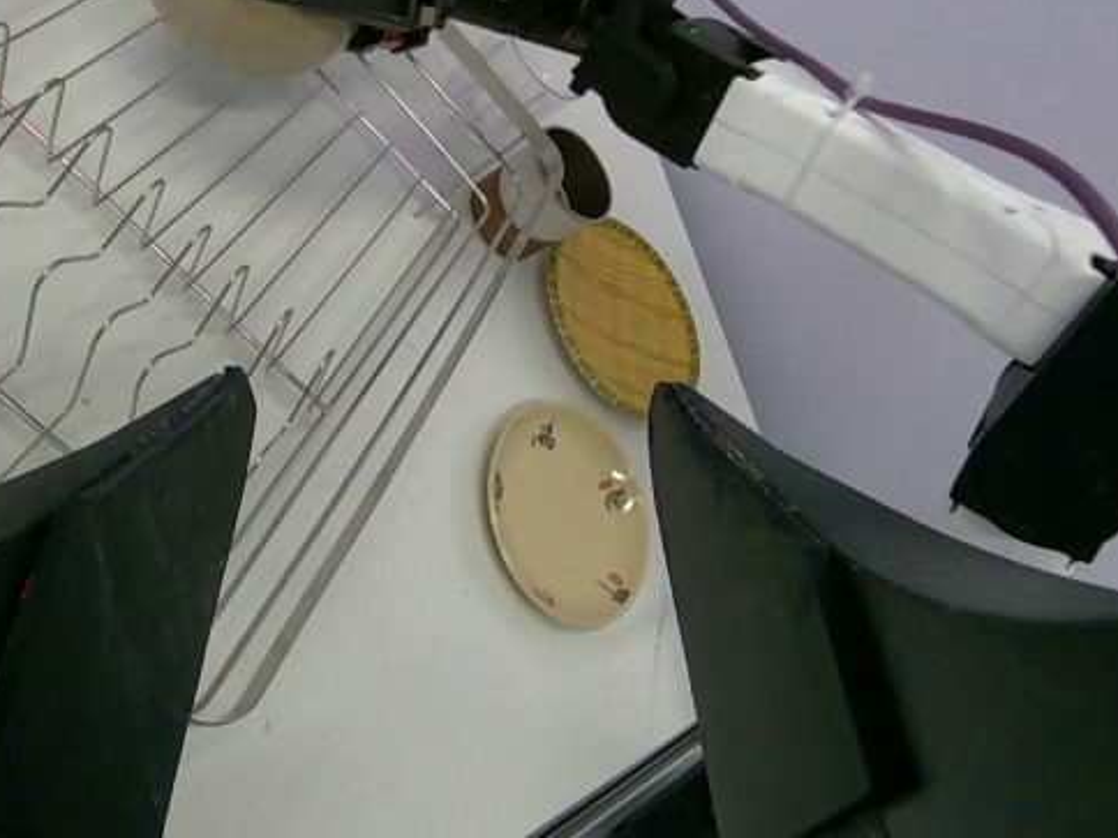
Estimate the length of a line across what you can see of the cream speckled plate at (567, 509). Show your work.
Physical size ≈ 15.2 cm
Edges: (531, 405), (604, 624)
Size in pixels = √((604 - 531)² + (624 - 405)²) = 231 px
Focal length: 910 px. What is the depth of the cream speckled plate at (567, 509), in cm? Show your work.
Distance = focal length × physical size / size in pixels = 910 × 15.2 / 231 = 59.9 cm
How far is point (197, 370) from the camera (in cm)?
47.8
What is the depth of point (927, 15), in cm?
76.6
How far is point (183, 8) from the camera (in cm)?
41.3
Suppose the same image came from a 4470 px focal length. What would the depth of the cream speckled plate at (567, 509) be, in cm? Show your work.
Distance = focal length × physical size / size in pixels = 4470 × 15.2 / 231 = 294.1 cm
